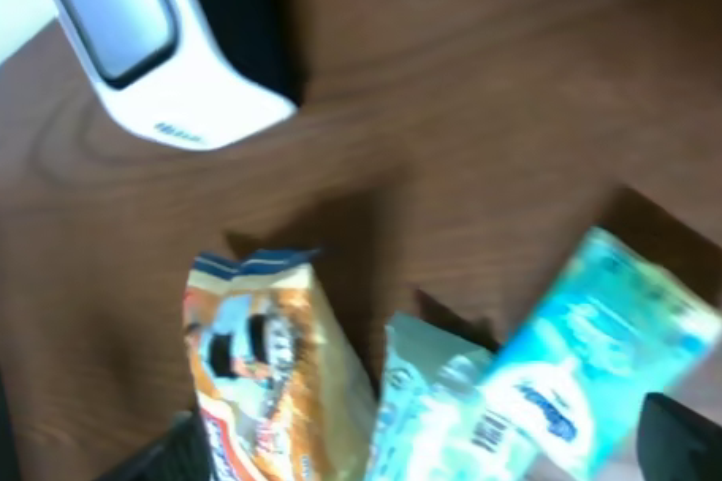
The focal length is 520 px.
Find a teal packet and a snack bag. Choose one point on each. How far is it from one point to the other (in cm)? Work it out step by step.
Teal packet: at (619, 331), depth: about 17.0 cm
Snack bag: at (277, 374), depth: about 20.8 cm
Gap across the image: about 12.5 cm
Depth gap = 20.8 - 17.0 = 3.8 cm
Distance = sqrt(gap across the image^2 + depth gap^2) = sqrt(12.5^2 + 3.8^2) = 13.1 cm
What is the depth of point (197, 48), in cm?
22.4
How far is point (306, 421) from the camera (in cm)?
21.0
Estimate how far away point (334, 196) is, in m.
0.267
